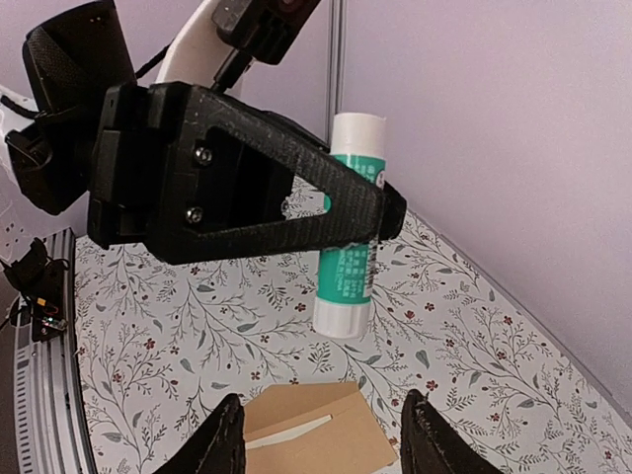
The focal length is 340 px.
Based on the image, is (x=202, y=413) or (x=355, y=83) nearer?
(x=202, y=413)

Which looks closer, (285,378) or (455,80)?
(285,378)

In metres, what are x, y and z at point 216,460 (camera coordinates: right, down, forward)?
(-0.024, 0.053, 0.064)

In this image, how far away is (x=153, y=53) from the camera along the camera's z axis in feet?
1.820

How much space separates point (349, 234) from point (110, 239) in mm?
88

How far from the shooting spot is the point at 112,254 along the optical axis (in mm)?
606

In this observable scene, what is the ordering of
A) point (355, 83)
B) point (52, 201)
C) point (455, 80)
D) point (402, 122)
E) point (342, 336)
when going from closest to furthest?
point (342, 336) < point (52, 201) < point (455, 80) < point (402, 122) < point (355, 83)

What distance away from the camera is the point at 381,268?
0.596 m

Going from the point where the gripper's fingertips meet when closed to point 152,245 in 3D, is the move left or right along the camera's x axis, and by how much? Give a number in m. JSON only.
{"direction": "left", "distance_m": 0.063}

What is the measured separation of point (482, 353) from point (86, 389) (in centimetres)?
61.2

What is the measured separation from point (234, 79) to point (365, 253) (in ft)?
0.327

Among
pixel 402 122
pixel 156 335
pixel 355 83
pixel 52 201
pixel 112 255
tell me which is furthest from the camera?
pixel 355 83

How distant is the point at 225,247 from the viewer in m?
0.108

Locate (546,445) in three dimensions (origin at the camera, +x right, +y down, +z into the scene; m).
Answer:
(0.324, 0.298, 0.334)

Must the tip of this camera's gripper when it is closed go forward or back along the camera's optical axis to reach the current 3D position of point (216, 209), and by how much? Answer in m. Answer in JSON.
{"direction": "forward", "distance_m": 0.025}

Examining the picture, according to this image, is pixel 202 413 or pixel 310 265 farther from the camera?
pixel 310 265

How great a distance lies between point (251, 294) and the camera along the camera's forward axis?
54.6 centimetres

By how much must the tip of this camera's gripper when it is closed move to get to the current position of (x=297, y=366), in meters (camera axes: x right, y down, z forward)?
(-0.029, 0.134, 0.358)

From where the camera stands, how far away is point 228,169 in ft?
0.385

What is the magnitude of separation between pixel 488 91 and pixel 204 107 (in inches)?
20.65

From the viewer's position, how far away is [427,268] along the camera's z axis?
59.7cm

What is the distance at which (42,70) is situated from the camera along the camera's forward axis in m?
0.119

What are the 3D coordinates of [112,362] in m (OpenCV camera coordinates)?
(-0.318, 0.198, 0.430)

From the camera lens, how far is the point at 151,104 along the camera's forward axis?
4.10 inches

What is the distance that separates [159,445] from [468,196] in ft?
2.130

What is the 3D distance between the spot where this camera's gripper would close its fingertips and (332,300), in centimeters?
3.4

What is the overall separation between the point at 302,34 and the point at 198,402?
0.776 metres
